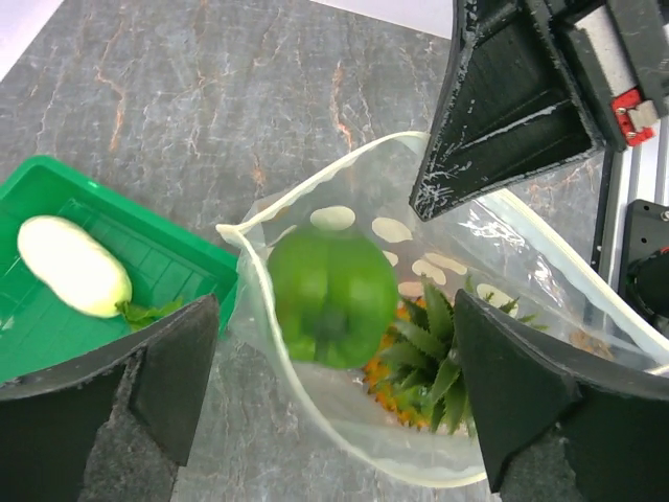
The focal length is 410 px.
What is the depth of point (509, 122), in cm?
16.2
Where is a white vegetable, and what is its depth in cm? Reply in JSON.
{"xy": [73, 267], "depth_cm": 35.7}
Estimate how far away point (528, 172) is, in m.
0.17
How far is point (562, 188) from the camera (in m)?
0.46
